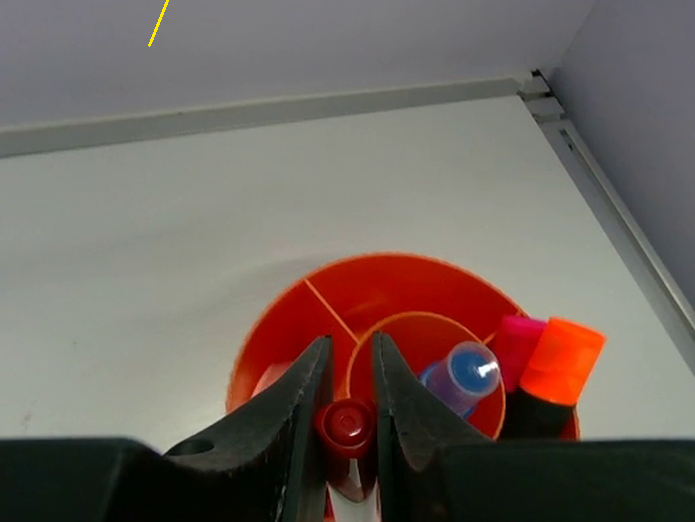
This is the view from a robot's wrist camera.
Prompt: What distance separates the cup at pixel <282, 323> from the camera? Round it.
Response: 0.23 metres

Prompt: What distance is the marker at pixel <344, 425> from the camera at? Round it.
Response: 0.10 metres

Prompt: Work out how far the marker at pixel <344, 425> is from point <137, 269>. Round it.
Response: 0.27 metres

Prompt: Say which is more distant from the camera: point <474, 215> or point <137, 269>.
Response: Point <474, 215>

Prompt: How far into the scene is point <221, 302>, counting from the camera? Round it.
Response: 0.33 metres

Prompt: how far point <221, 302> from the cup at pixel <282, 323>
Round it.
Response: 0.11 metres

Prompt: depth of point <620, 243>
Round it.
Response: 0.42 metres

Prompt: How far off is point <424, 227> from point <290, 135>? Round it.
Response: 0.13 metres

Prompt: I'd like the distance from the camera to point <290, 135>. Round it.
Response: 0.41 metres

